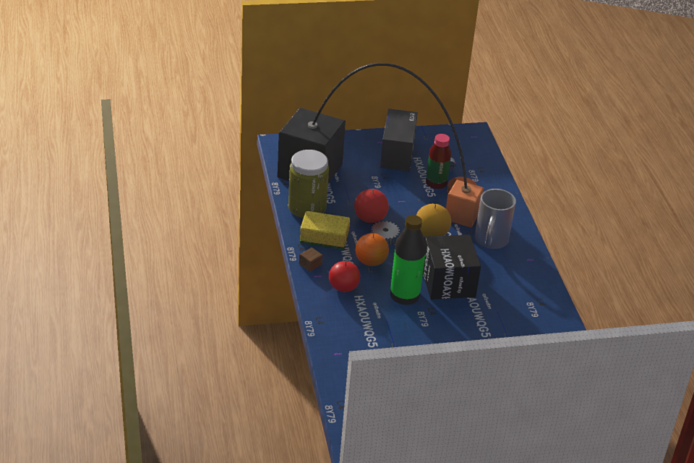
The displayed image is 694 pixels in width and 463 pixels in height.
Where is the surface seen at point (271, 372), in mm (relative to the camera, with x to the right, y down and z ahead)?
(-197, 367, 3380)

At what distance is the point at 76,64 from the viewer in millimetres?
4484

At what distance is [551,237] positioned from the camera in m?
3.894

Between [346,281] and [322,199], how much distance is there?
24.6 cm

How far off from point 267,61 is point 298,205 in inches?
20.10

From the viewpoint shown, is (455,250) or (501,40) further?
(501,40)

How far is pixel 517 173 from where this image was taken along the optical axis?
4.142m

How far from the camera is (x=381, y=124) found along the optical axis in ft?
10.410

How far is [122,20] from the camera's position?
473.3 cm

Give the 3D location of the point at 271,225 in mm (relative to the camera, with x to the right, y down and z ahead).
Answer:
(-193, -16, 3309)

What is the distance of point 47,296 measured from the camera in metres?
3.554

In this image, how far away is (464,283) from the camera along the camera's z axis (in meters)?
2.468

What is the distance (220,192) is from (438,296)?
5.287ft

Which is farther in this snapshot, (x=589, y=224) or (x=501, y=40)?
(x=501, y=40)

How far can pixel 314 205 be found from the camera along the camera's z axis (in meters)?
2.625

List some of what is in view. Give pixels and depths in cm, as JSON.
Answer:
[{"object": "box", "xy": [451, 267], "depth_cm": 243.7}, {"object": "bottle", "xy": [408, 262], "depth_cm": 240.0}]

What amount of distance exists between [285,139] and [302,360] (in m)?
0.908

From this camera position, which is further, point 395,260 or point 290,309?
point 290,309
